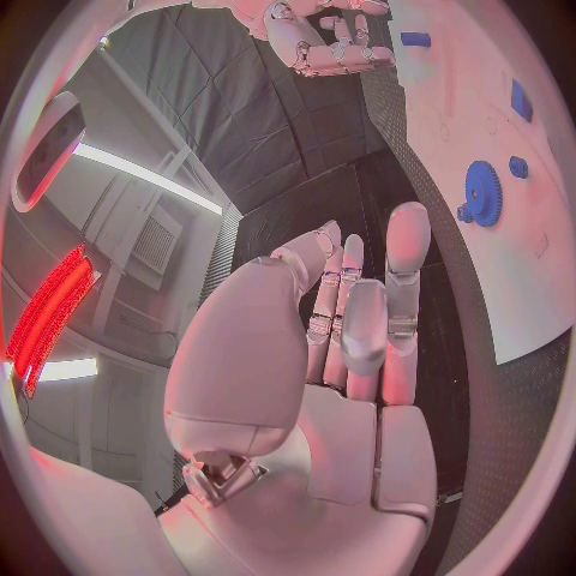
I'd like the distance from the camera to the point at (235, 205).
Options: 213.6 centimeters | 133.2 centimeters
133.2 centimeters
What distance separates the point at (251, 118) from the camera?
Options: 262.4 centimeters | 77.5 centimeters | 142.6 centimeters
77.5 centimeters
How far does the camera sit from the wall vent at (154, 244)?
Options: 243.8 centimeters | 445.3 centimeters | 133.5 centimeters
133.5 centimeters
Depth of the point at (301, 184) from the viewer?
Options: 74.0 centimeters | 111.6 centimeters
111.6 centimeters
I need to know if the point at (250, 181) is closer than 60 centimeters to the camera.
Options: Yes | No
No
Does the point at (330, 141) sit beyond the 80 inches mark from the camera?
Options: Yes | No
No
